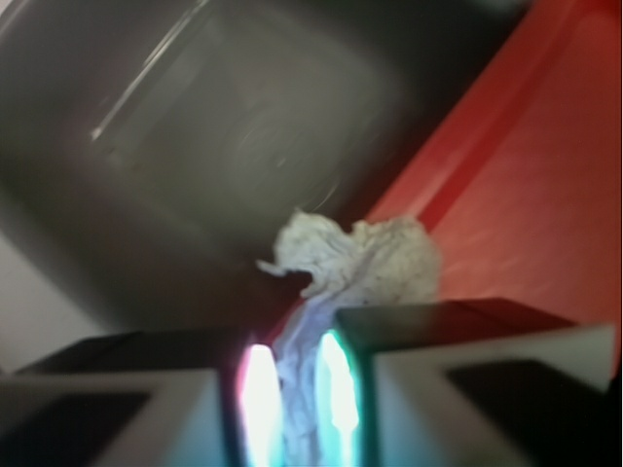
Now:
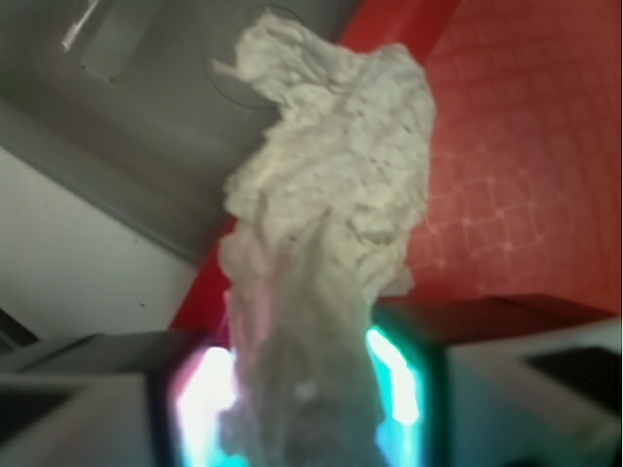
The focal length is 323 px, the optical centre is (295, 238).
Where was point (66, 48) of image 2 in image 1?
[95, 136]
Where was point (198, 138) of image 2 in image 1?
[203, 240]
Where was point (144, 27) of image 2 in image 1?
[169, 126]
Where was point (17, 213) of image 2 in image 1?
[37, 323]
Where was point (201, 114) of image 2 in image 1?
[209, 218]
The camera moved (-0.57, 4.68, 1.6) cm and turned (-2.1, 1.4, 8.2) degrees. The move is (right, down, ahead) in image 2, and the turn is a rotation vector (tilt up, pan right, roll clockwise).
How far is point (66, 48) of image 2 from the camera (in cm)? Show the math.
In image 1: (95, 136)
Lens distortion: too large to triangulate
Depth ≈ 13.8 cm
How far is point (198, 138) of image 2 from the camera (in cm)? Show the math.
In image 1: (203, 240)
Lens distortion: small
With the camera's turn undone = (203, 240) rotated by (2.1, -1.4, -8.2) degrees = (195, 242)
Disparity in y = 242 - 138 = 104 px
Pixels from centre = 242 - 238 = 4 px
Depth = (focal length * move down - pixels from centre * move ahead) / disparity = (323 * 4.68 - 4 * 1.6) / 104 = (1511.64 - 6.4) / 104 = 1505.24 / 104 = 14.5 cm
